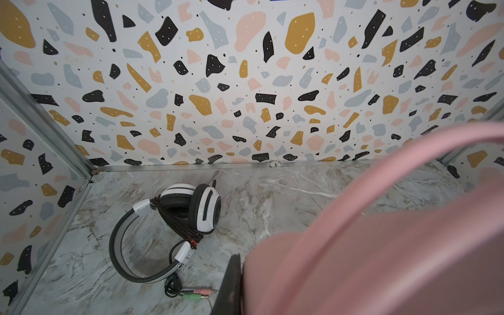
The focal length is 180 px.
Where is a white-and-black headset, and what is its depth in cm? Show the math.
Pixel: (184, 200)
Edges: (152, 199), (184, 263)
Size in pixels = √((184 - 152)² + (263 - 199)²) = 72 px
Real size ≈ 14.4 cm
Distance from the camera = focal length × real size / size in pixels = 180 × 14.4 / 72 = 36.0 cm
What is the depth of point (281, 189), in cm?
50.9
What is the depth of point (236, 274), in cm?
7.9
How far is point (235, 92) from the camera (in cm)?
42.1
